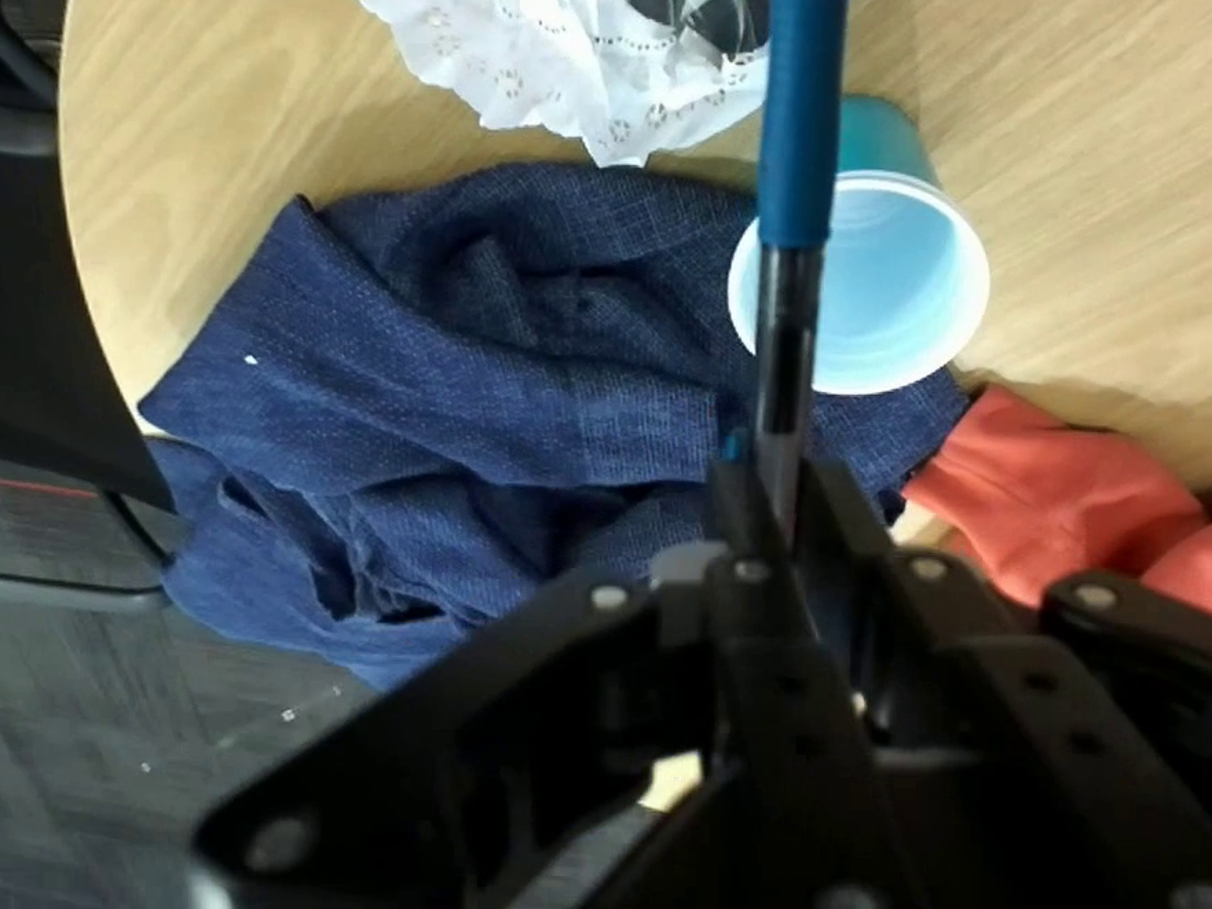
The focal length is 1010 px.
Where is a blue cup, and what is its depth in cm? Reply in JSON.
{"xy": [901, 282], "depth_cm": 44.4}
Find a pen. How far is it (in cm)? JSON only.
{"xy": [801, 105], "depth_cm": 15.2}
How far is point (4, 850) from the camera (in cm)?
325.5
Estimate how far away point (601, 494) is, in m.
0.617
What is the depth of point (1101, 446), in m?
0.539
